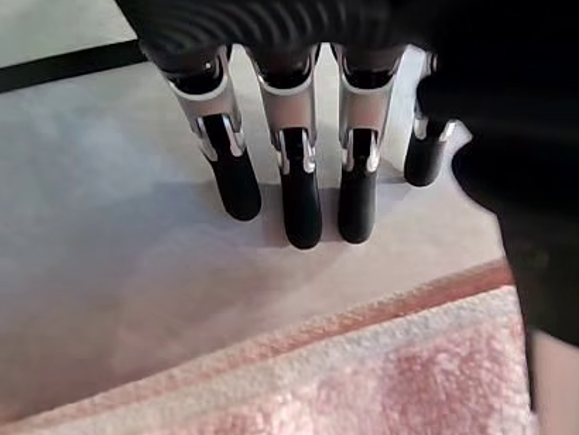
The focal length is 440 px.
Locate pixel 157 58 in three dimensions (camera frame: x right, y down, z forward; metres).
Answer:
(-0.029, -0.035, 0.103)

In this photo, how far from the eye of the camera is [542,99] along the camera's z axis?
0.174ft

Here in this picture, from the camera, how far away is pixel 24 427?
5.43 inches

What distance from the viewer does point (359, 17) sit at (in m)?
0.073

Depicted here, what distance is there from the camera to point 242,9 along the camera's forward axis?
7.8cm

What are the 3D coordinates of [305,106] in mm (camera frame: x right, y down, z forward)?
(5, -34, 135)

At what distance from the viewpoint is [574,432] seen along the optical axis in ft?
0.229

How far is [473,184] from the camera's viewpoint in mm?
70

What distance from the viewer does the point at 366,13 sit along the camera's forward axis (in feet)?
0.235

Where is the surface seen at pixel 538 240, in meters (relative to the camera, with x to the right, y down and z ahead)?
(0.034, 0.003, 0.058)

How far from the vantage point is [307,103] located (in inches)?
5.32

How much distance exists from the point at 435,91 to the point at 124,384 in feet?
0.403

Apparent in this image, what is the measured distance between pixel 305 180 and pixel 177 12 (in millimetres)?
73

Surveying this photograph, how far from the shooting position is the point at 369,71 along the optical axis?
123mm
